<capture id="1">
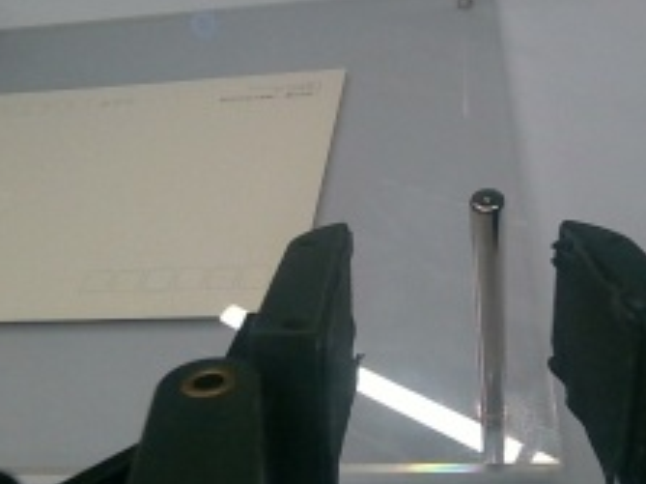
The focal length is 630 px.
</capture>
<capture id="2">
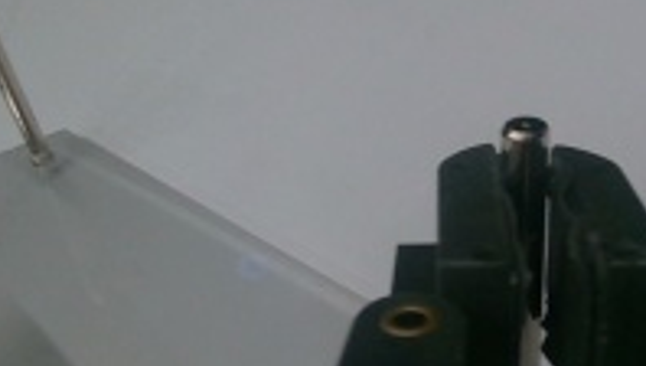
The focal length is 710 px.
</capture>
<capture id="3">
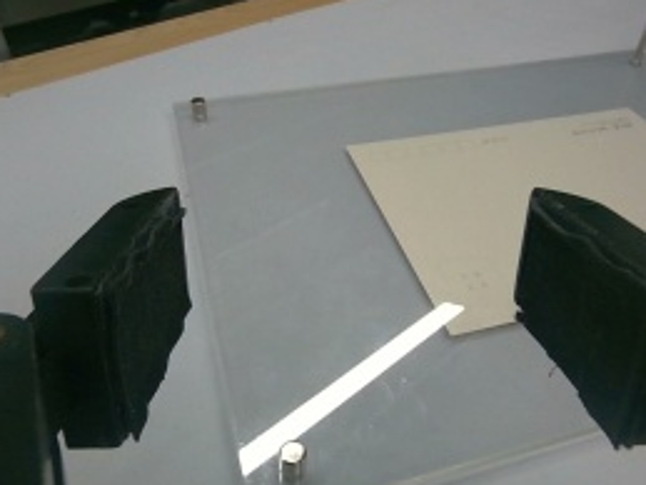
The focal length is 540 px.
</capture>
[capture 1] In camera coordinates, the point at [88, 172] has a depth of 0.26 m.
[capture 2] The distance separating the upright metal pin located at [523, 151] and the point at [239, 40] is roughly 0.22 m.
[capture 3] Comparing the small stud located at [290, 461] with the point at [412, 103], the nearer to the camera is the small stud located at [290, 461].
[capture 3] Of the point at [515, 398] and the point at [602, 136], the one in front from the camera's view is the point at [515, 398].
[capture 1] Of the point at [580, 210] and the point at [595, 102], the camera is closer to the point at [580, 210].
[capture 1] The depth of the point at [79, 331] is 0.20 m.
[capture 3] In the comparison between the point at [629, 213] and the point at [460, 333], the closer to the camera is the point at [460, 333].
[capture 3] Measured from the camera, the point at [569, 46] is 0.41 m away.
